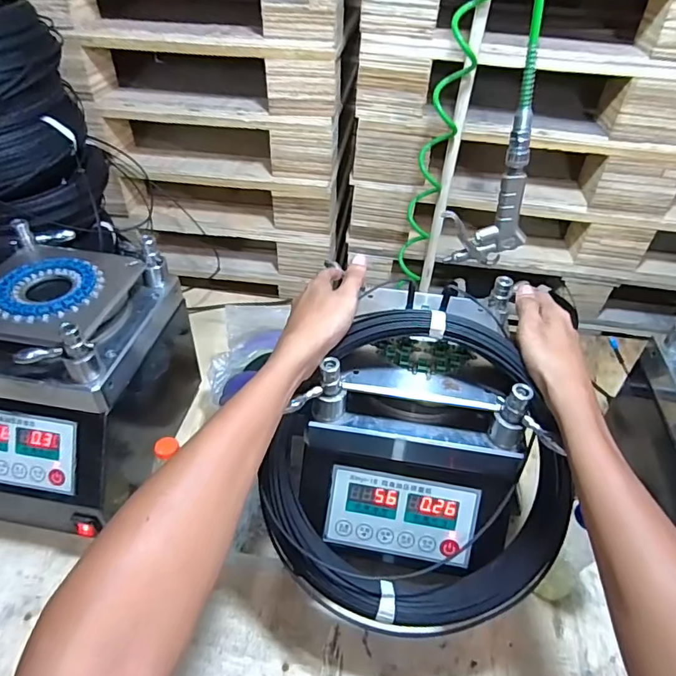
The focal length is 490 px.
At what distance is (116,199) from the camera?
1051mm

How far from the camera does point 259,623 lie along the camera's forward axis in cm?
56.3

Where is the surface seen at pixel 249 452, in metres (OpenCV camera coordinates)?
(-0.064, 0.082, 0.349)

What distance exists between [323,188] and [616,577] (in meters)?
0.833

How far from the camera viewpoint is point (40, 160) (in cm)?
76.9

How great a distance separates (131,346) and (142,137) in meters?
0.759

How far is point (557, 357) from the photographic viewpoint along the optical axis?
428mm

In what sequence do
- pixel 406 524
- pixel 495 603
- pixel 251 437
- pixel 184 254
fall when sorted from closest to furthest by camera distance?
pixel 251 437, pixel 495 603, pixel 406 524, pixel 184 254

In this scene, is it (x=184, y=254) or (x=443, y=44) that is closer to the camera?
(x=443, y=44)

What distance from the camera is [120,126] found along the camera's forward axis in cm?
101.2

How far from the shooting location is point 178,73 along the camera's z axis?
3.414 feet

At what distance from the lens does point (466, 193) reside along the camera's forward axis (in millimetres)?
945

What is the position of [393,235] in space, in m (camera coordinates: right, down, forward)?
(0.114, -0.211, 1.002)

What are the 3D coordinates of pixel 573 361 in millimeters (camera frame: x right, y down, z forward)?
(205, 20, 424)

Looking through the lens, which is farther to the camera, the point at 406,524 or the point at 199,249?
the point at 199,249

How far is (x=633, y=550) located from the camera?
31.6 cm

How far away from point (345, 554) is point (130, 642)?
0.419 m

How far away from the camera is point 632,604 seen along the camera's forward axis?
0.982 feet

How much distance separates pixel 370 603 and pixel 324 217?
2.501 feet

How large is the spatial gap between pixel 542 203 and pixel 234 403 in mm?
832

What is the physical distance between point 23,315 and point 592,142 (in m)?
0.888

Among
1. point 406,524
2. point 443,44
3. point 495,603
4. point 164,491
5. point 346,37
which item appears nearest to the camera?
point 164,491

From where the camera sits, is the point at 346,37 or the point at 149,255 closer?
the point at 149,255
